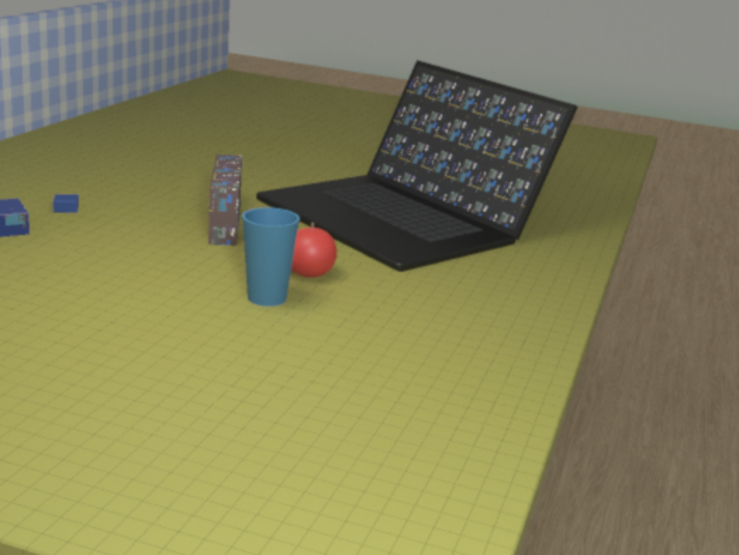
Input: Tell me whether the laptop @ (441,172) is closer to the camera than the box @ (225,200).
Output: No.
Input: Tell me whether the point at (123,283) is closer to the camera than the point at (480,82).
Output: Yes.
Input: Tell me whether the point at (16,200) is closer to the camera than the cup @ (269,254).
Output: No.
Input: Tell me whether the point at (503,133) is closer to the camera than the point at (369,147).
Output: Yes.
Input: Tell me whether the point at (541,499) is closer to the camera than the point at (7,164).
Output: No.
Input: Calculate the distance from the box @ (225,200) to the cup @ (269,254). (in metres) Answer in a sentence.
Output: I get 0.22 meters.
